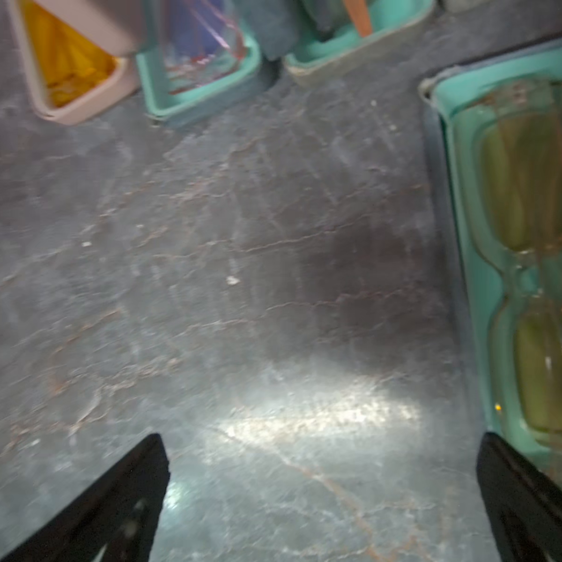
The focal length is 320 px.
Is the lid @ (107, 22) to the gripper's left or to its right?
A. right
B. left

B

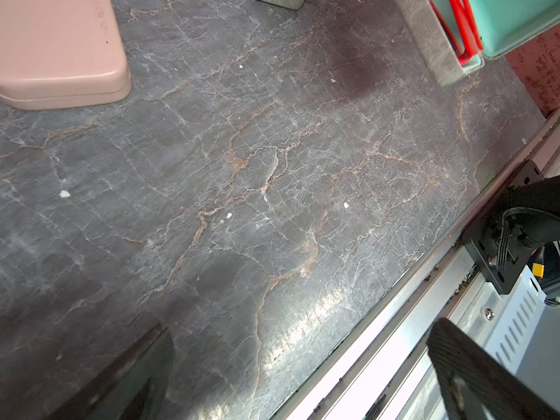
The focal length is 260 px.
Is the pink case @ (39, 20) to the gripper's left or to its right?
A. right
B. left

B

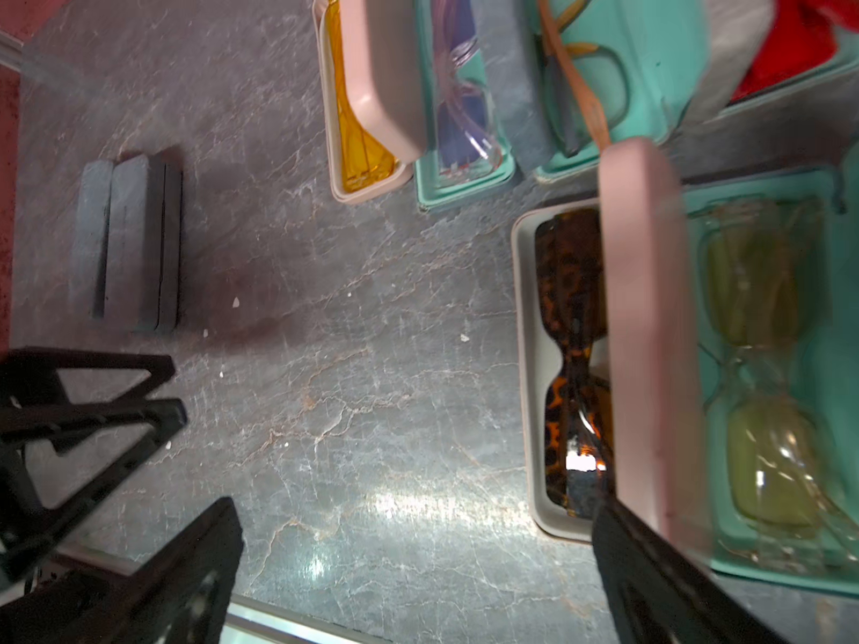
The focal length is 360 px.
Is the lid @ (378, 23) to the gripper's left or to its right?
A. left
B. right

A

